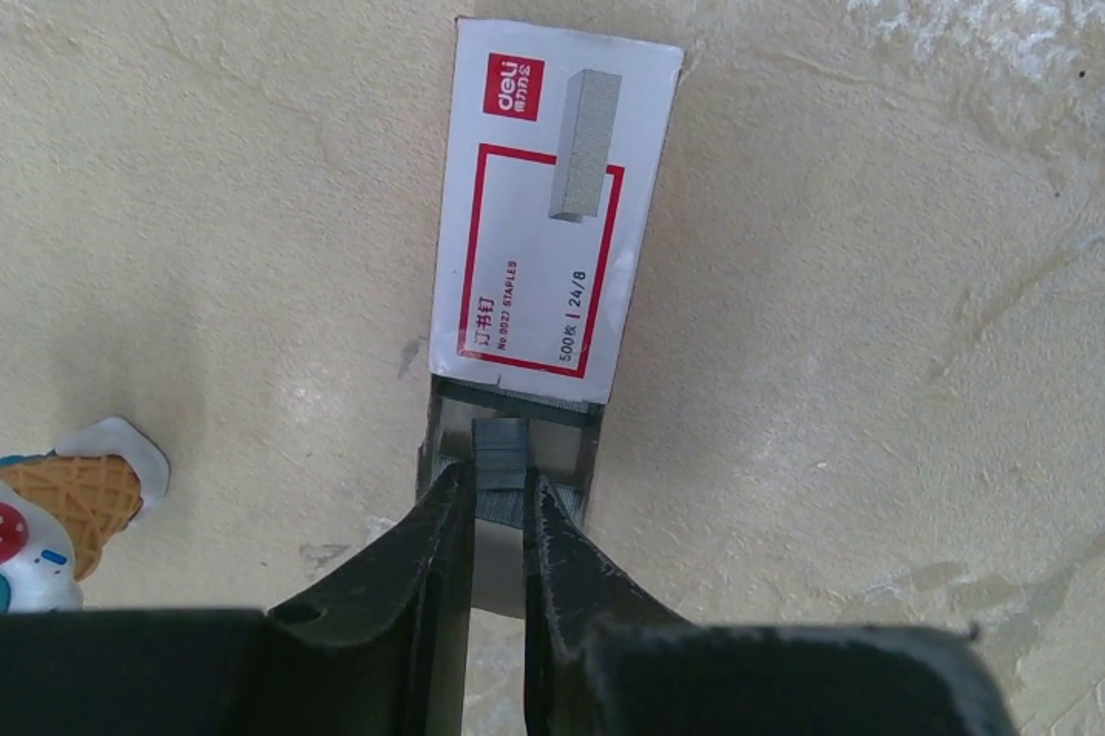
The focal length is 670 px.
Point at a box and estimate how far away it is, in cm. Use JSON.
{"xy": [564, 94], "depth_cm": 11.5}
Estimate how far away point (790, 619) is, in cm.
16.6
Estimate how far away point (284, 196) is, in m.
0.14
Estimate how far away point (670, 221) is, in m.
0.13
